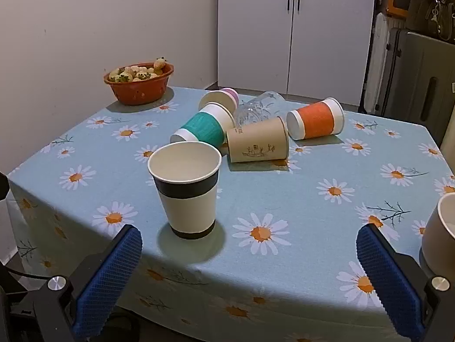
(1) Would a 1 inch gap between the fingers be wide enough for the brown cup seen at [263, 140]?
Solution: No
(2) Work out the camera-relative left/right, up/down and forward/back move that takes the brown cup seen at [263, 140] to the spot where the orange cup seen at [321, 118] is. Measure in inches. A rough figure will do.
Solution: 4 inches to the right, then 2 inches up, then 3 inches forward
